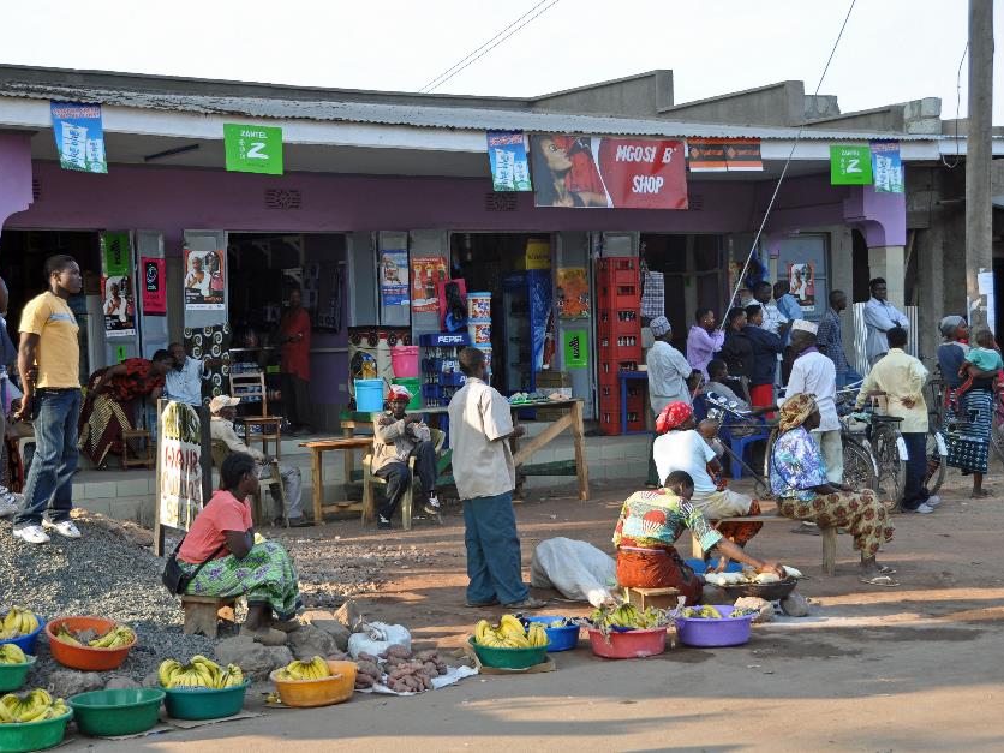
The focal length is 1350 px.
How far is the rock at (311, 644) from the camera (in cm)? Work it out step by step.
Opposite edges: (287, 645), (337, 644)
Physical span ≈ 27.7 cm
Span in the image = √((337 − 287)² + (645 − 644)²) = 50 px
Depth = focal length × physical span / span in the image = 1350 × 27.7 / 50 = 747.9 cm
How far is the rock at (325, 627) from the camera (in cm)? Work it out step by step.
Opposite edges: (304, 612), (347, 646)
Physical span ≈ 31.5 cm
Span in the image = √((347 − 304)² + (646 − 612)²) = 55 px
Depth = focal length × physical span / span in the image = 1350 × 31.5 / 55 = 773.2 cm
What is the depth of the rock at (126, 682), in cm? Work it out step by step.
Opposite edges: (105, 685), (143, 683)
Physical span ≈ 18.4 cm
Span in the image = √((143 − 105)² + (685 − 683)²) = 38 px
Depth = focal length × physical span / span in the image = 1350 × 18.4 / 38 = 653.7 cm
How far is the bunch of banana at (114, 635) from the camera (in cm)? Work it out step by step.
Opposite edges: (87, 642), (135, 633)
Physical span ≈ 25.4 cm
Span in the image = √((135 − 87)² + (642 − 633)²) = 49 px
Depth = focal length × physical span / span in the image = 1350 × 25.4 / 49 = 699.8 cm
